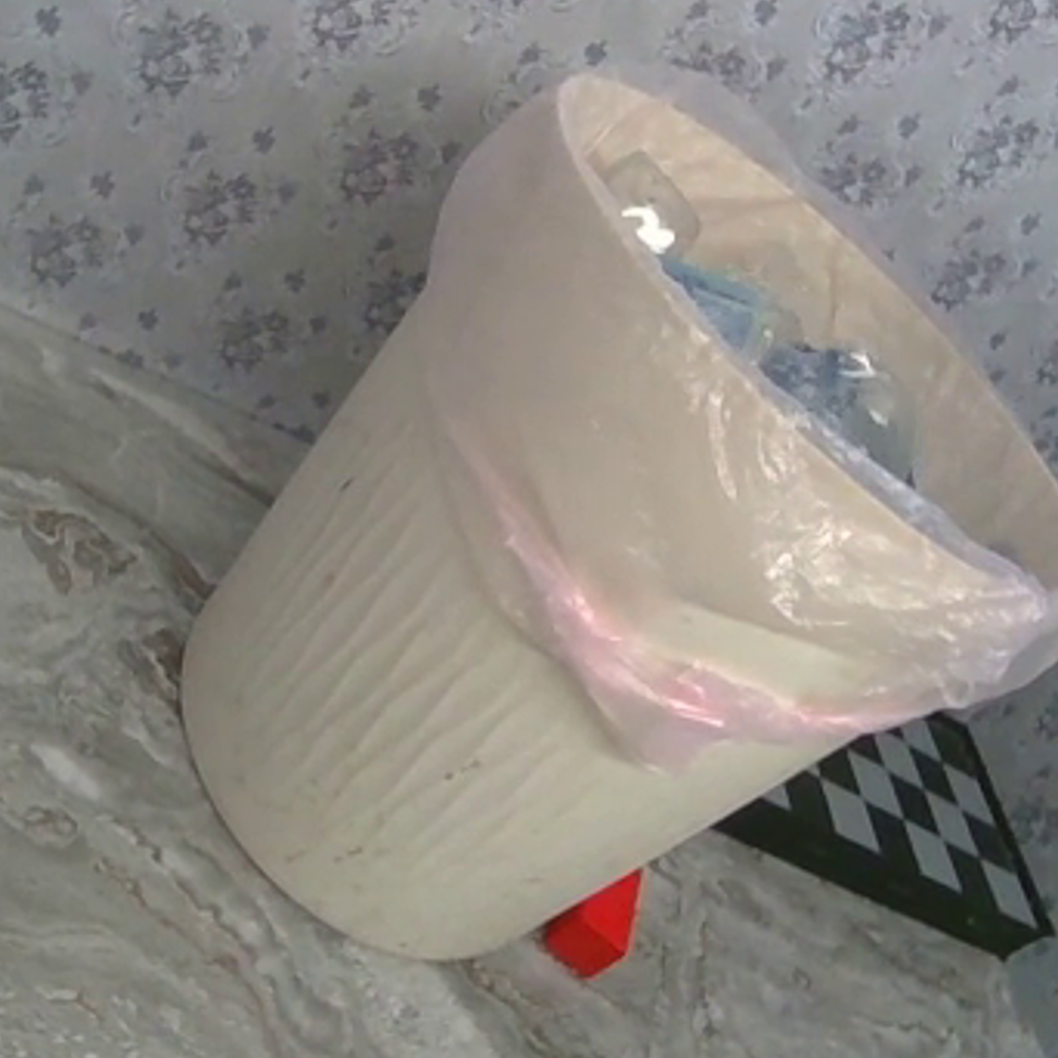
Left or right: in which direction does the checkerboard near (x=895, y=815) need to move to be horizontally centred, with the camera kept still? left
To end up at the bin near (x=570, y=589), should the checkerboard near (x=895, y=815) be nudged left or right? left
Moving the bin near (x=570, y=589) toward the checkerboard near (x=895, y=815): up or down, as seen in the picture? down
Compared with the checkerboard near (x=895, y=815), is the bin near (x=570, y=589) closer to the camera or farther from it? closer
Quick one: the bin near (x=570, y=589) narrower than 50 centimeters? yes
